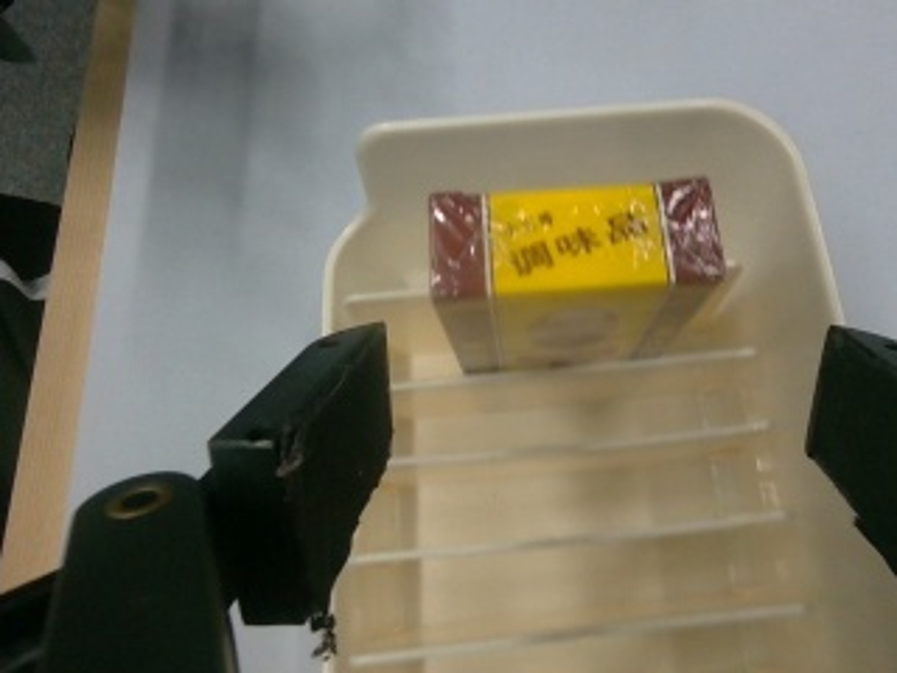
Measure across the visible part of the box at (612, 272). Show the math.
Actual span ≈ 5.9 cm
Opposite edges: (432, 283), (725, 266)
Apparent span = √((725 − 432)² + (283 − 266)²) = 293 px
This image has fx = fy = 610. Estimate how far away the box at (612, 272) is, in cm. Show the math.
Distance from the camera = focal length × actual span ÷ apparent span = 610 × 5.9 ÷ 293 = 12.3 cm
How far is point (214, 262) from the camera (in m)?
0.257
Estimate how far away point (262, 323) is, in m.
0.249
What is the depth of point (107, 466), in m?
0.231
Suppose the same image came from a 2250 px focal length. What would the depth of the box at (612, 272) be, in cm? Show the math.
Distance from the camera = focal length × actual span ÷ apparent span = 2250 × 5.9 ÷ 293 = 45.3 cm
